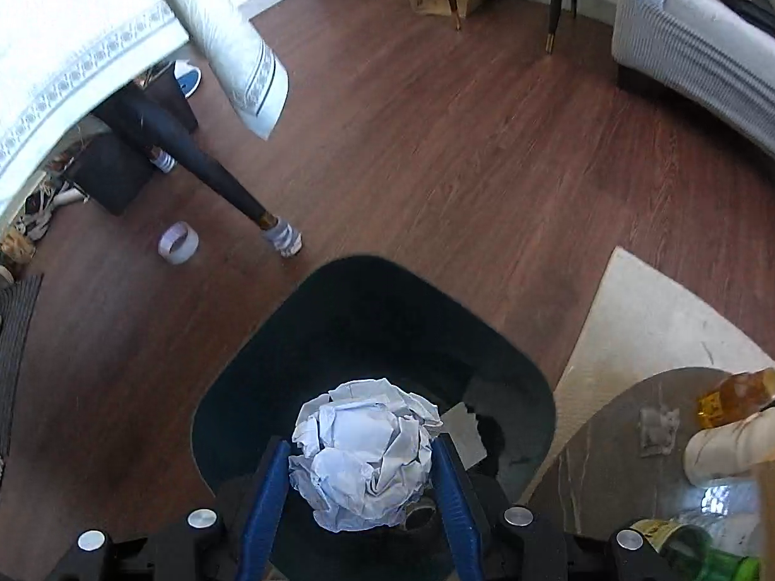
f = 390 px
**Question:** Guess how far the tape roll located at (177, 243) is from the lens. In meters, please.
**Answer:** 0.716

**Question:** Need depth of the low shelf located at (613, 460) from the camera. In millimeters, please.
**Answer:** 325

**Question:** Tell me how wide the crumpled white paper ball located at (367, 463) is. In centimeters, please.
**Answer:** 4.7

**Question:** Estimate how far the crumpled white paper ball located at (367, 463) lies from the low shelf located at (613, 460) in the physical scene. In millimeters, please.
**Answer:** 342

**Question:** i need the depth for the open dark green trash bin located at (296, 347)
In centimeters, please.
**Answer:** 33.9

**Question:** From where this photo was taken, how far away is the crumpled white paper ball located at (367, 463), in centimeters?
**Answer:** 11.8

